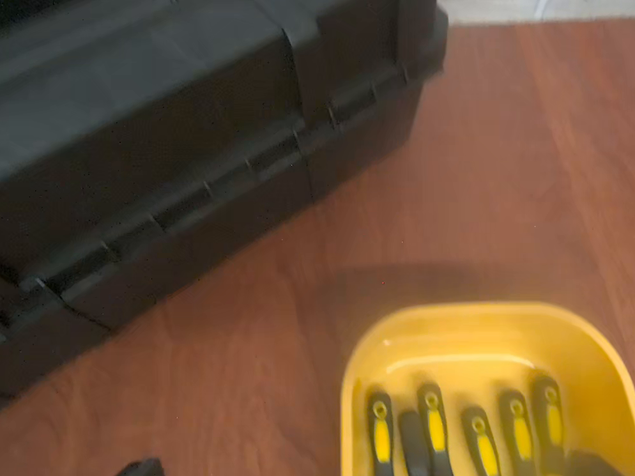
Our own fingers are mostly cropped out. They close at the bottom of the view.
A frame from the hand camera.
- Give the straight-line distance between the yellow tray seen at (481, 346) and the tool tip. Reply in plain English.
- Around 228 millimetres to the yellow tray.
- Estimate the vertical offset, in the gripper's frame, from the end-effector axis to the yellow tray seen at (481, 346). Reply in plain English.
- It's 123 millimetres down in the gripper's frame.
